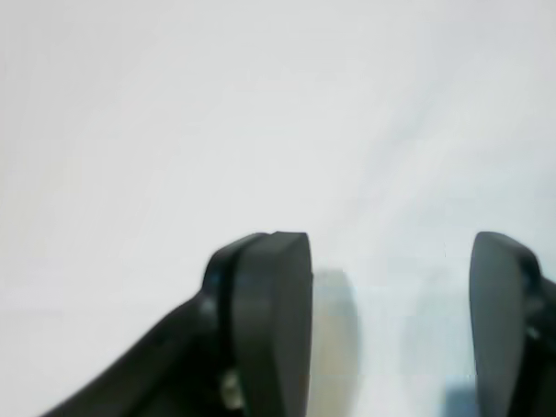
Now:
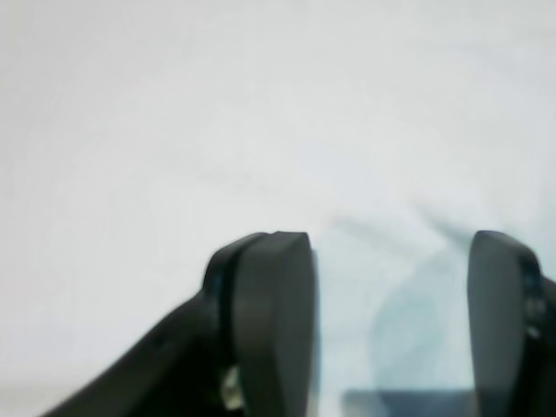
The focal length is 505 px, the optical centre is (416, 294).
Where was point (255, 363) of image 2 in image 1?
on the gripper
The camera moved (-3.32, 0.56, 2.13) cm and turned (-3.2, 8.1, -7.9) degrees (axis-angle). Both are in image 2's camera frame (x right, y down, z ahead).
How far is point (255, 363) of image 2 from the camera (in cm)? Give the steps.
Match in image 1: it moves with the camera, so can't triangulate
Estimated depth ≈ 8.3 cm
